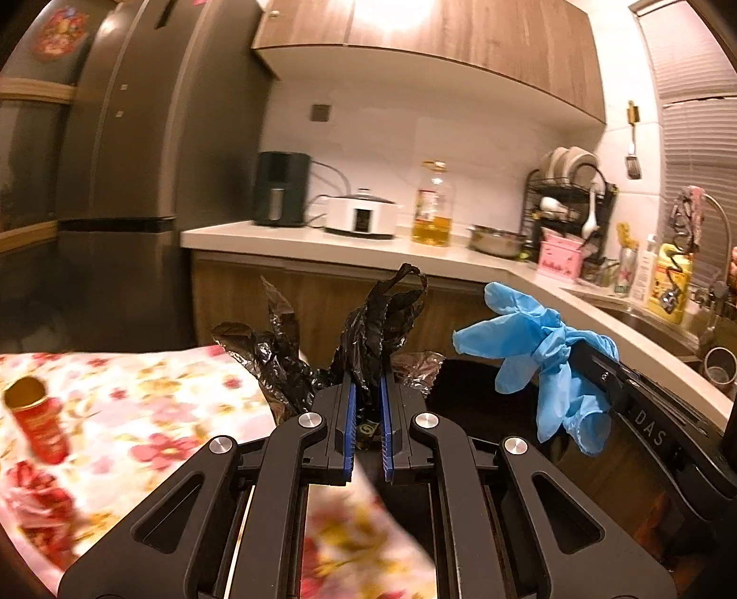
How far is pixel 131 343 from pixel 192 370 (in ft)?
1.99

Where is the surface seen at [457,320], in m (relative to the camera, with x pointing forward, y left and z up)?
(0.828, -0.262, -0.062)

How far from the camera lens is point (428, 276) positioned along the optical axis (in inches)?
31.09

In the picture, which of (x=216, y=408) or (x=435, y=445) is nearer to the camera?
(x=435, y=445)

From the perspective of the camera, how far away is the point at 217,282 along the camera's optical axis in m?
0.80

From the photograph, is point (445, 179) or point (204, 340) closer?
point (204, 340)

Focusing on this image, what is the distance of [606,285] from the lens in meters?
0.84

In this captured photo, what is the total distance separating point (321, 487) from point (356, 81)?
1461mm

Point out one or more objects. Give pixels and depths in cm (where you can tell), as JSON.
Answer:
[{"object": "red can", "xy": [40, 424]}, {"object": "red wrapper", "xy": [35, 494]}, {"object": "floral cloth", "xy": [136, 395], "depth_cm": 28.2}, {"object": "crumpled black plastic bag", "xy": [372, 335], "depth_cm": 11.9}, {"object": "refrigerator", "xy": [150, 135], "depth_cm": 52.7}]

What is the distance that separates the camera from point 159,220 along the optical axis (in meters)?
0.62

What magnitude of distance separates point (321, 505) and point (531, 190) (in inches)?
57.98

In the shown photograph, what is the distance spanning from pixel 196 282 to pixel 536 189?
148.0 centimetres

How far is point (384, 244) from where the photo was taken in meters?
0.88

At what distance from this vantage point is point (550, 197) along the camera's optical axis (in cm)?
106.6

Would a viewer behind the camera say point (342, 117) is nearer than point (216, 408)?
No

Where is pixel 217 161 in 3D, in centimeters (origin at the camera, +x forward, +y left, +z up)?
(83.5, 53.5, 48.7)

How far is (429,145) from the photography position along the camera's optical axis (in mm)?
1169

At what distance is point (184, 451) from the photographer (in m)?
0.24
